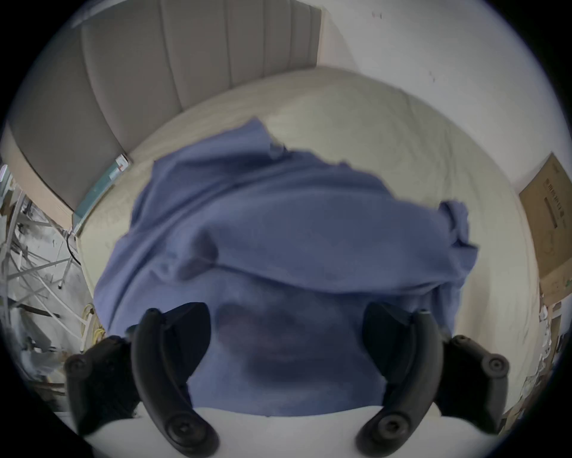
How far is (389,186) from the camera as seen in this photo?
19.6 cm

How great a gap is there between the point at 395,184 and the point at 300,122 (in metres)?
0.188

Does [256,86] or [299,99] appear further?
[256,86]

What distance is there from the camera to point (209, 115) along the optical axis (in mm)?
279

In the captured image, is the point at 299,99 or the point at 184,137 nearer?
the point at 184,137

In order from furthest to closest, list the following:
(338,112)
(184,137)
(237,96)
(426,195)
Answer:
(237,96) > (338,112) > (184,137) > (426,195)

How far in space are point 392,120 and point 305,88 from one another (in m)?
0.248

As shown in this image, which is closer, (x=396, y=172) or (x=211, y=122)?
(x=396, y=172)

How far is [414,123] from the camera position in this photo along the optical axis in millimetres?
317

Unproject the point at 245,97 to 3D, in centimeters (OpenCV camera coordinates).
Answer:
(-10.0, -32.1, 32.3)

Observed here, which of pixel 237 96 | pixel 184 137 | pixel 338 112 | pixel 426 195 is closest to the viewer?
pixel 426 195

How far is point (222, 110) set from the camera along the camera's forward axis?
288 mm

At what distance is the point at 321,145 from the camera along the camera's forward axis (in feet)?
0.750

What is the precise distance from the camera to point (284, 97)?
1.053ft

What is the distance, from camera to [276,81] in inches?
15.86

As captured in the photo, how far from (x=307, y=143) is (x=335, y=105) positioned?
19.1 centimetres

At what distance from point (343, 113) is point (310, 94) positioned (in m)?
0.122

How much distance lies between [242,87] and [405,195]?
495 millimetres

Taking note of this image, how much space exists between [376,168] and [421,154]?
156 mm

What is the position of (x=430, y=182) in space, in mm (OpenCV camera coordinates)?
(241, -79, 208)

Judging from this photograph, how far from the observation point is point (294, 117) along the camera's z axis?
269mm

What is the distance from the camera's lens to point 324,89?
37.2cm

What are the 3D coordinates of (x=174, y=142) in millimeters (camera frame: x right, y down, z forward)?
(-203, -159, 239)
